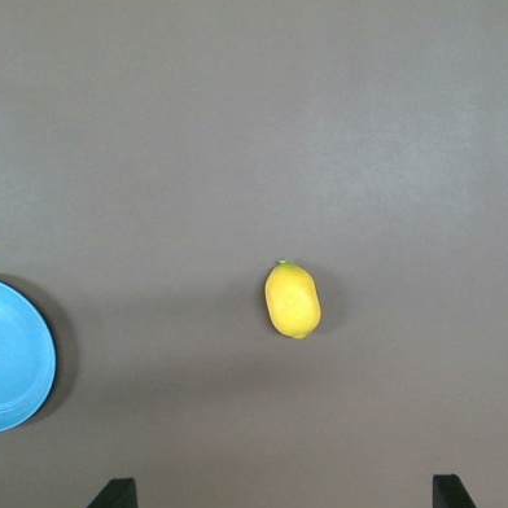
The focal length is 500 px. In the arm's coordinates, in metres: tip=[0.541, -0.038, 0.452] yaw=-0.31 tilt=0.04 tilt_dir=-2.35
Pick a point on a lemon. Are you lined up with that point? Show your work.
Lemon: at (293, 301)
Spot straight below the gripper: (312, 300)
Offset right in the image ≈ -0.020 m
Offset up in the image ≈ 0.001 m
Image right, in the arm's axes = (cos(yaw), sin(yaw)) = (cos(-0.31), sin(-0.31)) = (0.952, -0.305)
Image up, in the arm's axes = (-sin(yaw), cos(yaw)) = (0.305, 0.952)
Move = offset right · image right + offset up · image up = -0.020 · (0.952, -0.305) + 0.001 · (0.305, 0.952) = (-0.019, 0.007) m
Target = tip + move = (0.541, -0.038) + (-0.019, 0.007) = (0.522, -0.031) m
Length of the move = √((-0.019)² + 0.007²) = 0.02025 m
Lined up (within 0.02 m)? 0.02025 ≥ 0.02, so no
